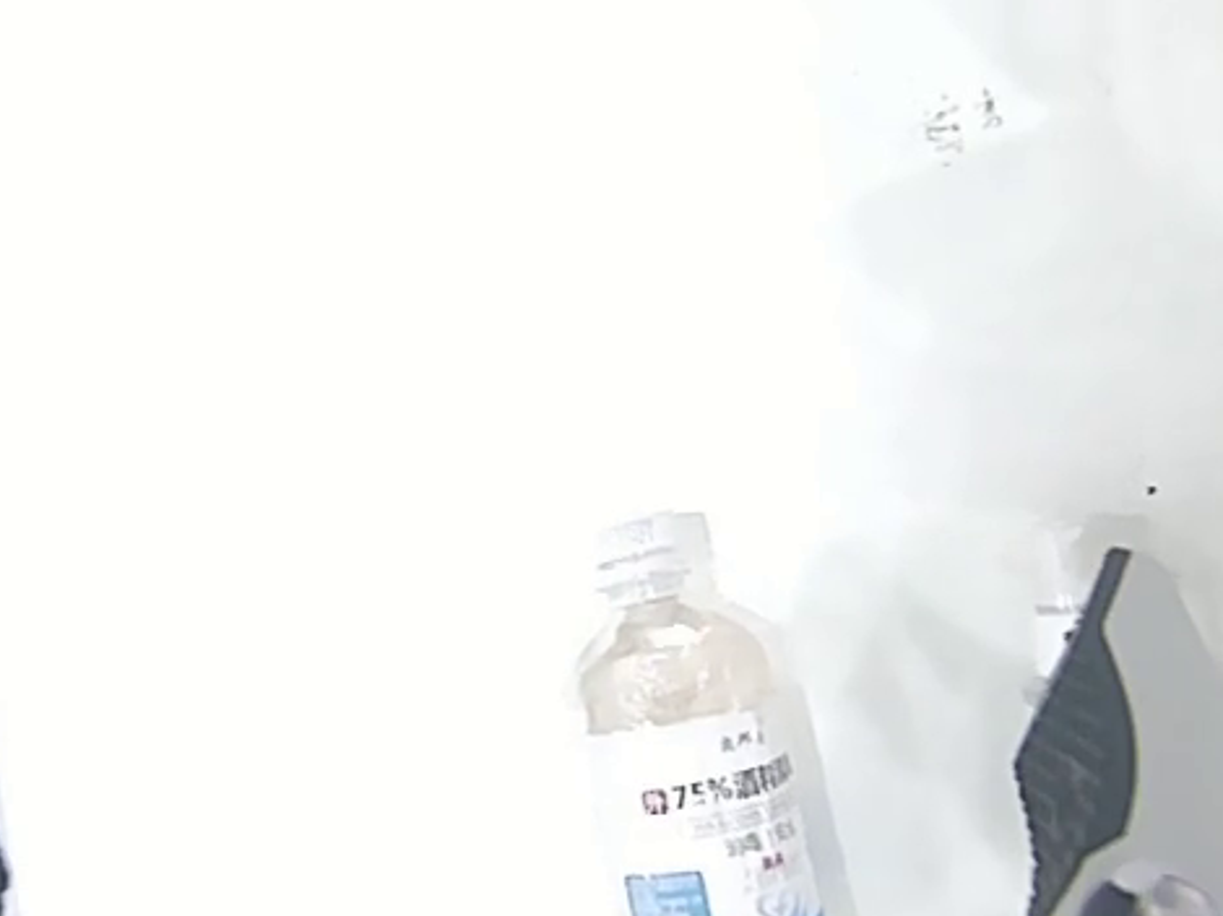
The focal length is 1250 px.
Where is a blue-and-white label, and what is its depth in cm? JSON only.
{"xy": [701, 841], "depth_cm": 36.9}
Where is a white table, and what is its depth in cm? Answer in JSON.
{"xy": [425, 32], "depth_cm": 45.6}
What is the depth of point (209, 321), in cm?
48.5
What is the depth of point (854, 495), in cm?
41.5
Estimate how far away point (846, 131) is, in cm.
41.3
